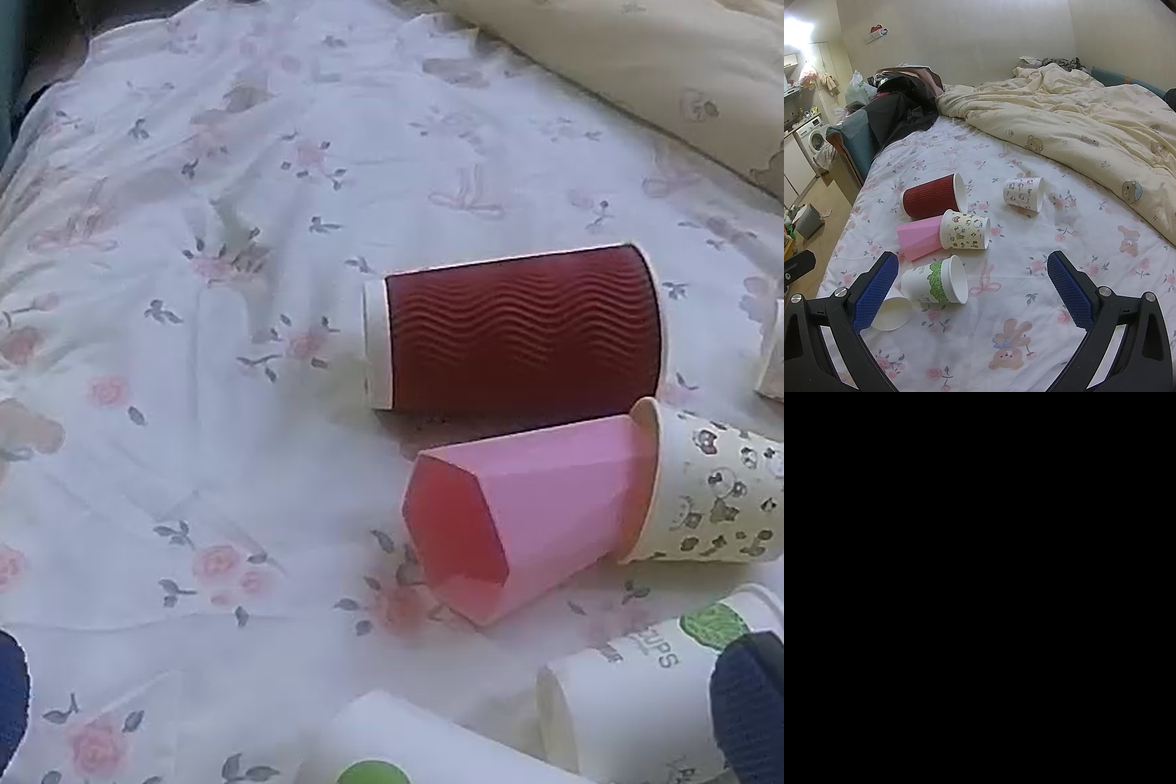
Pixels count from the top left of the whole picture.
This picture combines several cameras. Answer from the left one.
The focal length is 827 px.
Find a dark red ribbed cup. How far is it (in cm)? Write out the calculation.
Location: (518, 344)
Edge pixels: (365, 362), (662, 326)
Apparent span = sqrt((662 - 365)^2 + (362 - 326)^2) = 299 px
Real span: about 12.9 cm
Distance from the camera = focal length * real span / apparent span = 827 * 12.9 / 299 = 35.7 cm
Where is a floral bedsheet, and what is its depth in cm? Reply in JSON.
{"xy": [148, 399], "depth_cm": 36.5}
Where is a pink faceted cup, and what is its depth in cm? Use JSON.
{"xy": [518, 512], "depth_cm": 28.2}
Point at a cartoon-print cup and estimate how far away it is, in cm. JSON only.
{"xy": [723, 486], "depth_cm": 30.1}
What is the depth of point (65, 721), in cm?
25.9
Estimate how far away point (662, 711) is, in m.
0.234
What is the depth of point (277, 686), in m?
0.284
